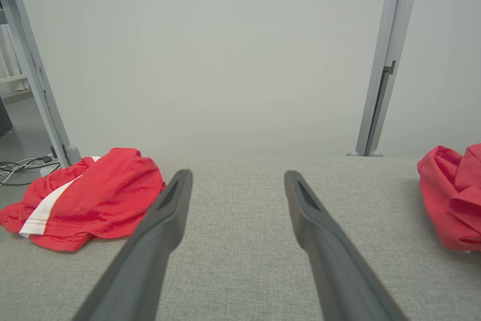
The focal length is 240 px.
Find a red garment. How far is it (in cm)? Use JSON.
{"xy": [83, 196], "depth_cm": 29.2}
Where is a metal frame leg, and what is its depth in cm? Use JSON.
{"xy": [33, 74], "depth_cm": 77.6}
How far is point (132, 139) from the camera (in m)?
0.80
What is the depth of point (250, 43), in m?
0.63
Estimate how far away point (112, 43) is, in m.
0.66
